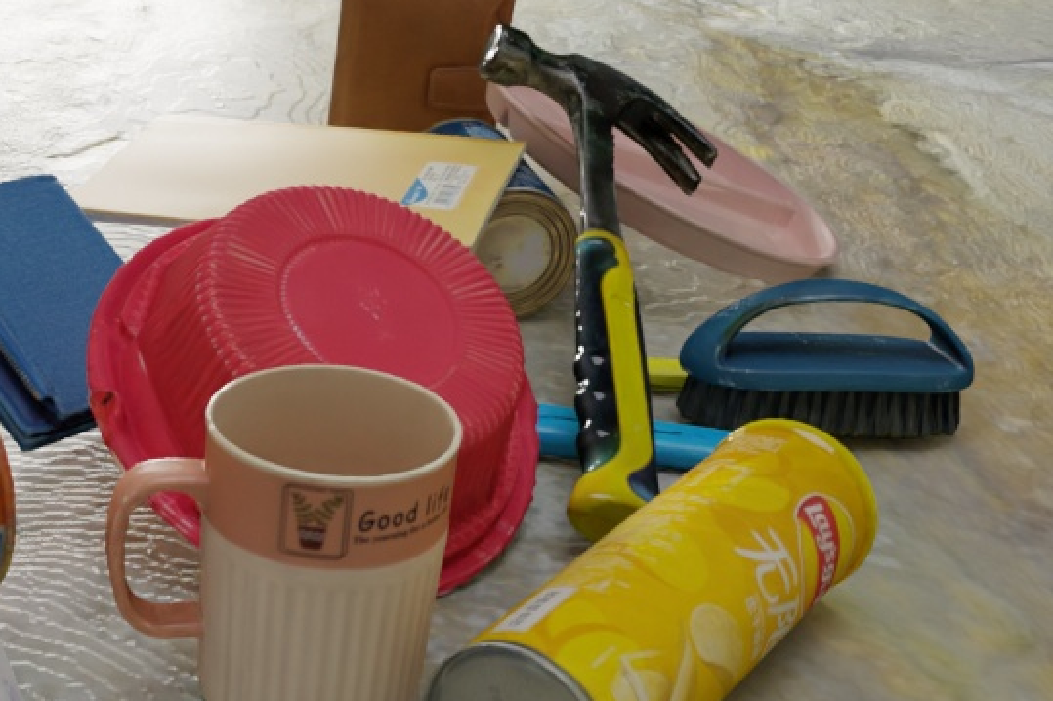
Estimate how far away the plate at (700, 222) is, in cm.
103.8
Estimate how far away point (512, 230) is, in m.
0.924
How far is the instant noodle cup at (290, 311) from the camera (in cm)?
70.6
